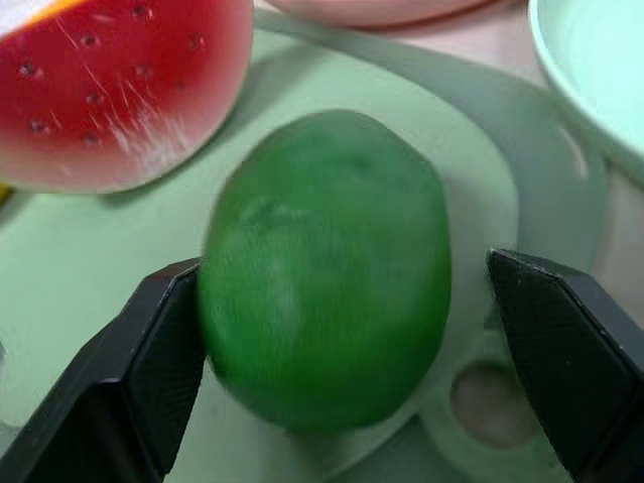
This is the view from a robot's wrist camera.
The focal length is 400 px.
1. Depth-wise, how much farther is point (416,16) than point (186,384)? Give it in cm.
around 9.3 cm
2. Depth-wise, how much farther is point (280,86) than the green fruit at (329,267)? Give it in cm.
around 10.6 cm
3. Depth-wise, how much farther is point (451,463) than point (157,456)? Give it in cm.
around 2.2 cm
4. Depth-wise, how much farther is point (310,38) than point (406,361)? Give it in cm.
around 11.4 cm
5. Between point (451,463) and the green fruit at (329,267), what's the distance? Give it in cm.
around 5.4 cm
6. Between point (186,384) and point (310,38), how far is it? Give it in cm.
around 17.0 cm
